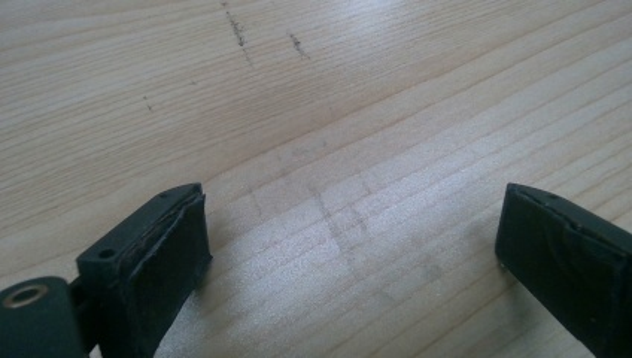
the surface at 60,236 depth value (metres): 0.102
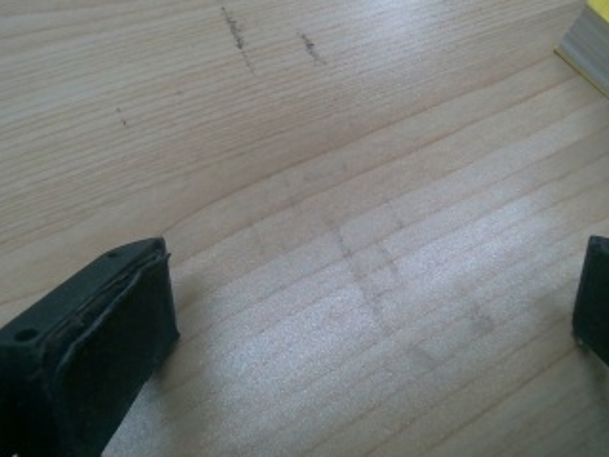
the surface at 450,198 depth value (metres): 0.109
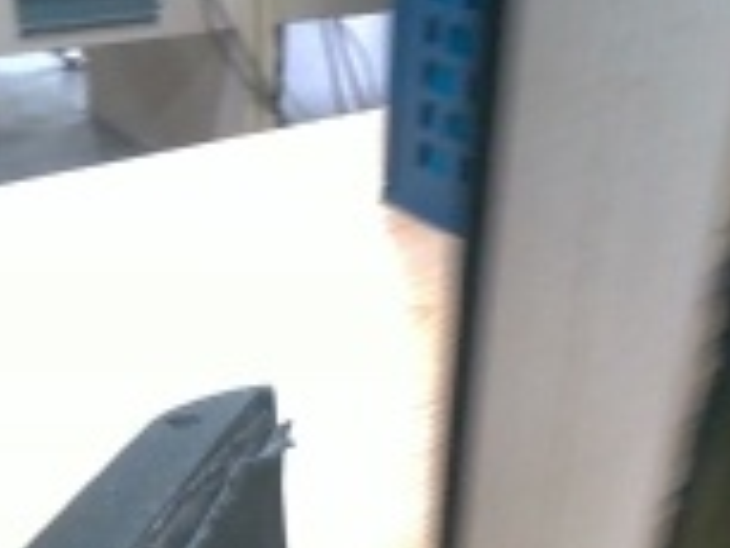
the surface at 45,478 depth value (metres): 0.300
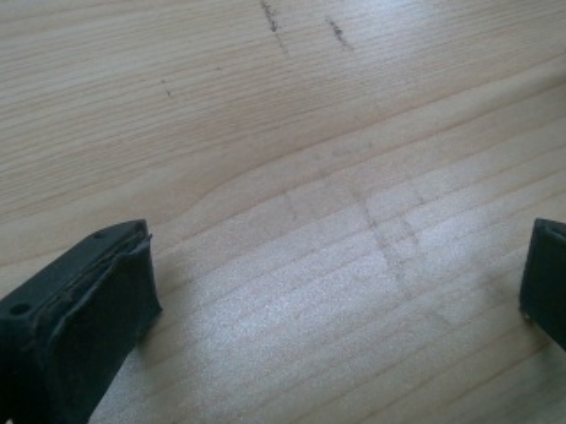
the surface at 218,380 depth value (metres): 0.091
